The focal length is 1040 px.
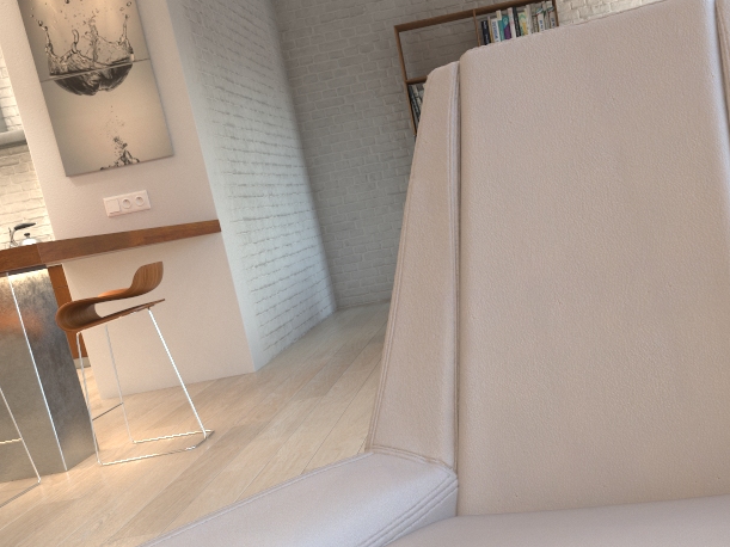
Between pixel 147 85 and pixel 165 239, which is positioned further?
pixel 147 85

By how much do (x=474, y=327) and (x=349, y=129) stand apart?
8.34m

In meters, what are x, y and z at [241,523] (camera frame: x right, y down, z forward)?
(-0.14, 0.29, 1.19)

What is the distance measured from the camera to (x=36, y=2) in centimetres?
642

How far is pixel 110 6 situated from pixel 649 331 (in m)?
5.57

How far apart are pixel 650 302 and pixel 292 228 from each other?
7224 millimetres

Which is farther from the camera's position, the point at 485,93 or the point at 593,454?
the point at 485,93

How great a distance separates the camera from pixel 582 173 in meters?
1.38

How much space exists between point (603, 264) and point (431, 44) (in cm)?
836

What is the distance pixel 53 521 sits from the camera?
3.58m

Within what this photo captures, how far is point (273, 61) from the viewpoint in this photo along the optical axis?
9093 mm

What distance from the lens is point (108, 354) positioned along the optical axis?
6.57 meters

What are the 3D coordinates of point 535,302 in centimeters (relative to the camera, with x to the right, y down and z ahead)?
(22, 4, 136)

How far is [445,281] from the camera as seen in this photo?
1.42 meters

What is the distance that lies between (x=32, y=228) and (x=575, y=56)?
8.58 metres

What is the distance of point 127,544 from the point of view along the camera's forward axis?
3089mm

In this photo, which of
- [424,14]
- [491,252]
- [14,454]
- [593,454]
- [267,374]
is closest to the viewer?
[593,454]

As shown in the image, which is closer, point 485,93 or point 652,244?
point 652,244

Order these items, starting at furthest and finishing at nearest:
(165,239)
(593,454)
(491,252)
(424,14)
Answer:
1. (424,14)
2. (165,239)
3. (491,252)
4. (593,454)

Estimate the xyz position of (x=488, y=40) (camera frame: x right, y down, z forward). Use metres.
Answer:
(1.03, -1.87, 9.08)

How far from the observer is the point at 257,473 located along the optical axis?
3680mm

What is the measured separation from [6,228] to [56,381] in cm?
525

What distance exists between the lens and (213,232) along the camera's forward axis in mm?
6238
